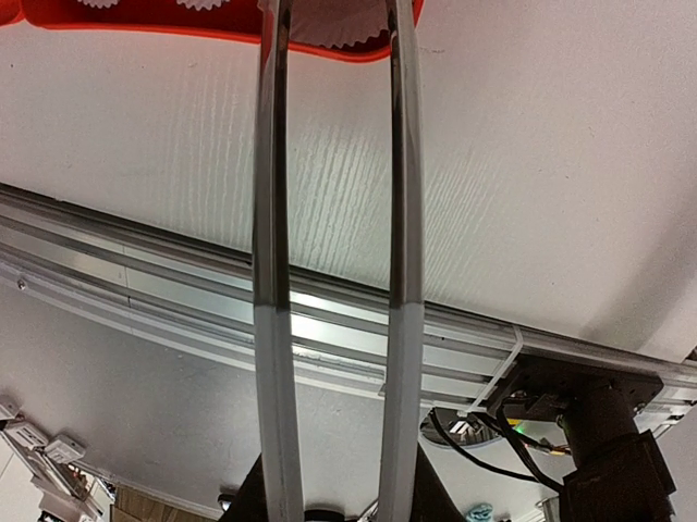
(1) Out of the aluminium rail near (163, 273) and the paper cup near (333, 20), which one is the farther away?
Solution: aluminium rail
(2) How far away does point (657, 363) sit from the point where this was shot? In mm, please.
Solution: 273
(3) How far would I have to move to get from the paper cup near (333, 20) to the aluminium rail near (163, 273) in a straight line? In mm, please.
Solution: 191
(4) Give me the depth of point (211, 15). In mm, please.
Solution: 143
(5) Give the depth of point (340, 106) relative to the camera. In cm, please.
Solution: 18.4
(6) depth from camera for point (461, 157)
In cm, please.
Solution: 19.4
